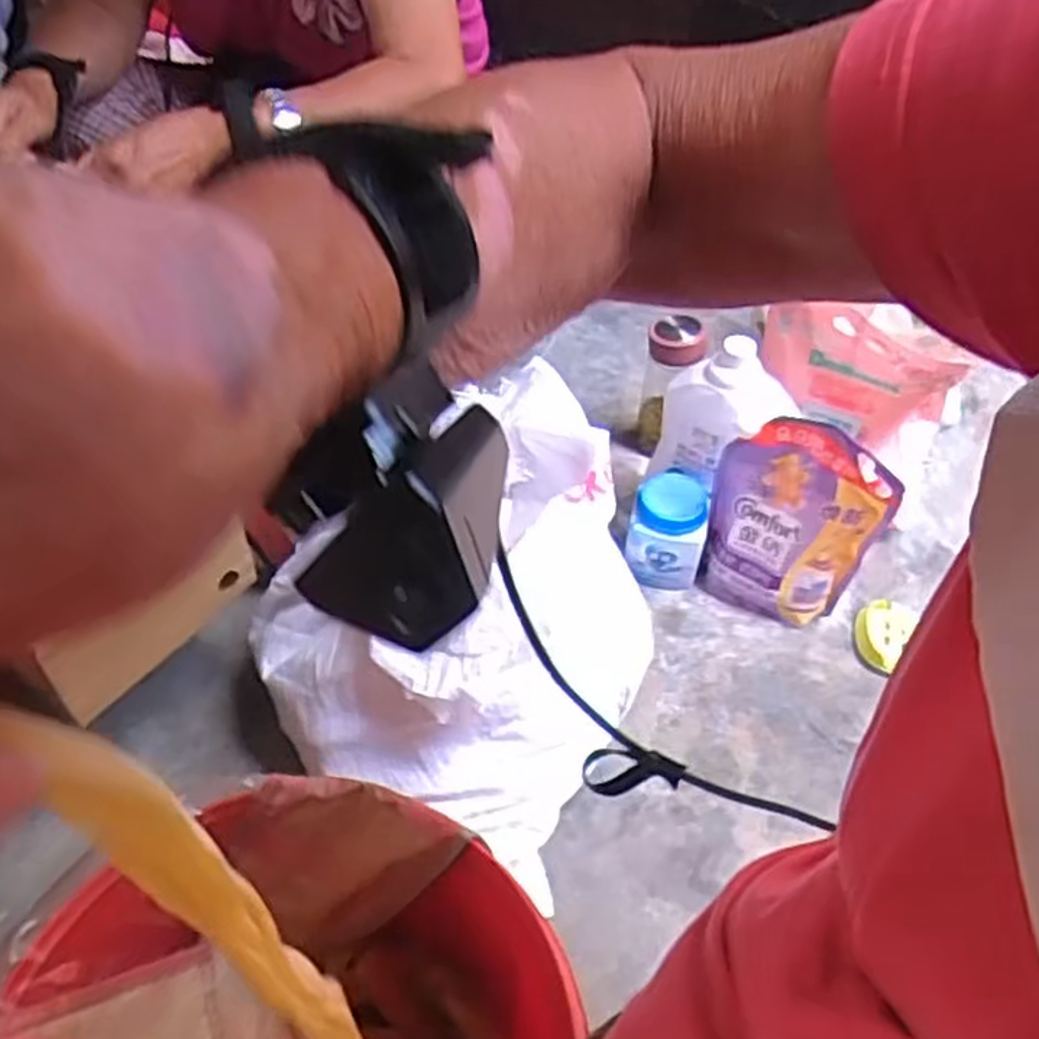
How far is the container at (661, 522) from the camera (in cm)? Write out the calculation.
Edge pixels: (682, 472), (653, 588)
Actual size ≈ 13.2 cm
Apparent size = sqrt((682 - 653)^2 + (588 - 472)^2) = 120 px
Focal length ≈ 950 px
Distance from the camera = focal length * actual size / apparent size = 950 * 13.2 / 120 = 104.5 cm
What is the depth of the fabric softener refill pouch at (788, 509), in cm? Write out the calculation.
Edge pixels: (843, 431), (727, 603)
Actual size ≈ 21.3 cm
Apparent size = sqrt((843 - 727)^2 + (603 - 431)^2) = 207 px
Distance from the camera = focal length * actual size / apparent size = 950 * 21.3 / 207 = 97.8 cm
